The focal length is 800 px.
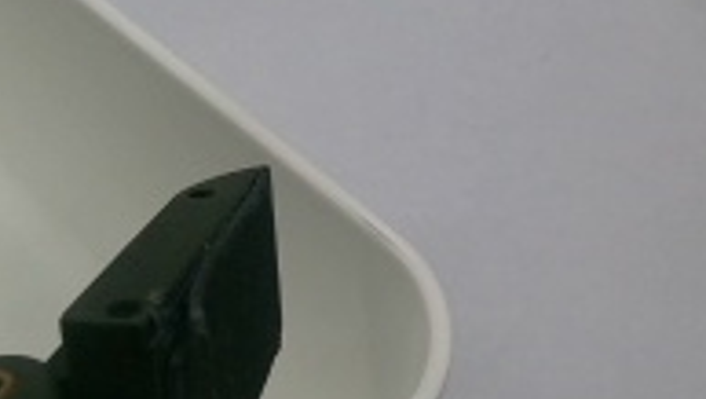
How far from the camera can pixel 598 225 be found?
250 millimetres

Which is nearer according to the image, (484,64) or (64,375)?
(64,375)

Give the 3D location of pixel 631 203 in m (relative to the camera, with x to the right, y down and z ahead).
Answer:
(0.094, 0.001, 0.258)

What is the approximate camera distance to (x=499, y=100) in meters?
0.281

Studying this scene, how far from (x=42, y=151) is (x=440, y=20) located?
16.0 cm

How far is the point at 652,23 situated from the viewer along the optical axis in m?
0.318

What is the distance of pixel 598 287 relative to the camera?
0.236m

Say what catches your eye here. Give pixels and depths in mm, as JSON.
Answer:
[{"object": "bin", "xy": [411, 305], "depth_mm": 121}]

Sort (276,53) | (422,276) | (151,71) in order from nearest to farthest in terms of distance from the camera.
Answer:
(422,276) → (151,71) → (276,53)

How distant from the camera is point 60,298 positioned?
0.215 m

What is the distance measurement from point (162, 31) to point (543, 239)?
5.83 inches

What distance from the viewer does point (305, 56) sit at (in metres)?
0.284

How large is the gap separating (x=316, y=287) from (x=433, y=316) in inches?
1.29

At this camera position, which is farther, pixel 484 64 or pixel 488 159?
pixel 484 64

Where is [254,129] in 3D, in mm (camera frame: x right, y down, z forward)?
(-15, -11, 132)

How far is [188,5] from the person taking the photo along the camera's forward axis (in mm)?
293

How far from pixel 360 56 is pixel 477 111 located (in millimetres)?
46

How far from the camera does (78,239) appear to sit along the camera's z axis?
217mm
